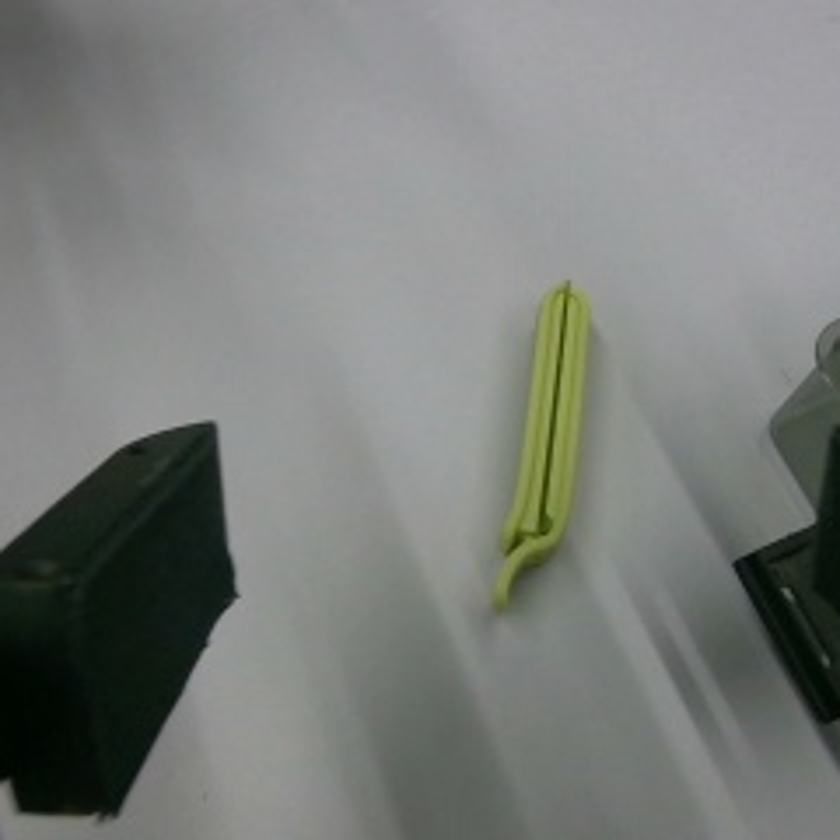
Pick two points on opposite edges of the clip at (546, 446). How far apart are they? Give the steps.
Physical span ≈ 1.0 cm
Edges: (523, 443), (578, 452)
Apparent span = √((578 - 523)² + (452 - 443)²) = 56 px
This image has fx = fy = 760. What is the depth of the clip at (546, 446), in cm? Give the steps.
Distance from the camera = focal length × physical span / apparent span = 760 × 1.0 / 56 = 13.6 cm
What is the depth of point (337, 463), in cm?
15.3
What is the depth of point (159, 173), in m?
0.18
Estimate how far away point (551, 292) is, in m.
0.15
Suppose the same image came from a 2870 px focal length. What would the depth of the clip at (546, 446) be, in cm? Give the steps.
Distance from the camera = focal length × physical span / apparent span = 2870 × 1.0 / 56 = 51.2 cm
